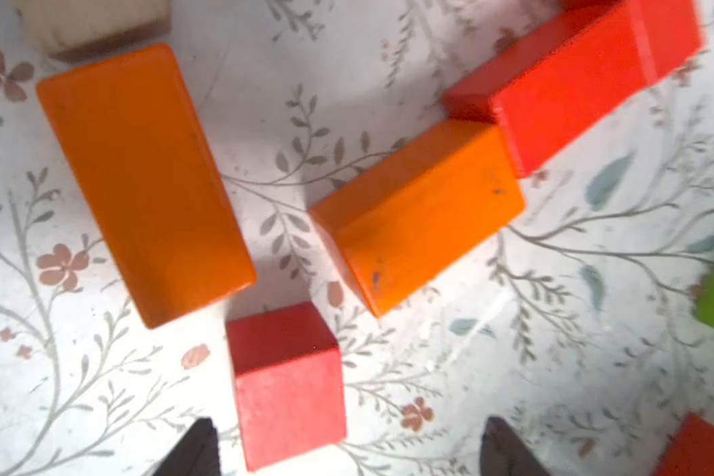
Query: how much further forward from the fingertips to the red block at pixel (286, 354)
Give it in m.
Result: 0.031 meters along the approach axis.
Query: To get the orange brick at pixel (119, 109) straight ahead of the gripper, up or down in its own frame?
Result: It's up.
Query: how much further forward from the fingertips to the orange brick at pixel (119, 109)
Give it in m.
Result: 0.034 meters along the approach axis.
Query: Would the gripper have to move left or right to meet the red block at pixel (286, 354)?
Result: Left for the red block at pixel (286, 354).
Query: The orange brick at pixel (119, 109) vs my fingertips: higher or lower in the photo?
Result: The orange brick at pixel (119, 109) is higher in the photo.
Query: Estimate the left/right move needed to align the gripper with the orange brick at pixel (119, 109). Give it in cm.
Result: It comes to 5.0 centimeters left.
